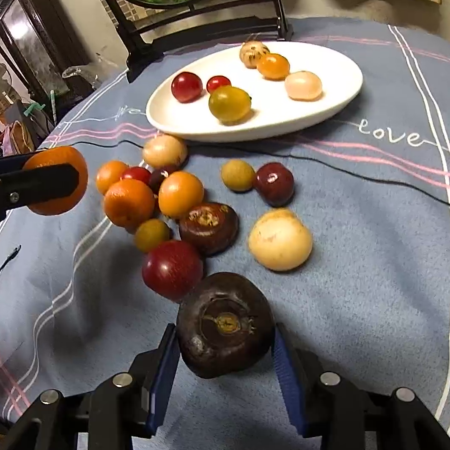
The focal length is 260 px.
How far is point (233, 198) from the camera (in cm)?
20.4
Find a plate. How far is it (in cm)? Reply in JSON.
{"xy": [269, 109], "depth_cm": 23.7}
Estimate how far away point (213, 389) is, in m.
0.14
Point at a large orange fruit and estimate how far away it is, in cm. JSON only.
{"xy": [128, 198], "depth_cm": 19.3}
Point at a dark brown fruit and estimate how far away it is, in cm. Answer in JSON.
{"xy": [274, 182], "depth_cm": 17.5}
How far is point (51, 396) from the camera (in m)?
0.06
